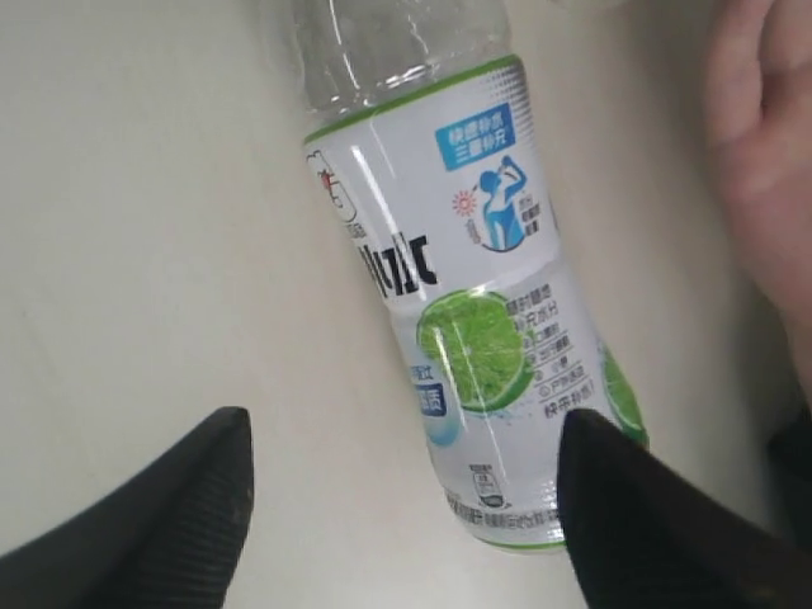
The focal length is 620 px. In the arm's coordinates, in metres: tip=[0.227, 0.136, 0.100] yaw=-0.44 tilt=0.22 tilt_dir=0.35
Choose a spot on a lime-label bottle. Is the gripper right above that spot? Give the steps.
Lime-label bottle: at (470, 317)
Spot straight below the gripper: (355, 307)
Error right in the picture ≈ 0.026 m
Error up in the picture ≈ 0.012 m
Picture right, in the arm's axes = (cos(yaw), sin(yaw)) = (cos(-0.44), sin(-0.44)) = (0.905, -0.426)
Picture up, in the arm's axes = (-sin(yaw), cos(yaw)) = (0.426, 0.905)
Move = error right × picture right + error up × picture up = 0.026 × (0.905, -0.426) + 0.012 × (0.426, 0.905) = (0.029, 0.000) m
New position = tip + move = (0.227, 0.136) + (0.029, 0.000) = (0.256, 0.136) m
Distance to move = √(0.029² + 0.000²) = 0.029 m
Lined up (within 0.02 m)? 0.029 ≥ 0.02, so no
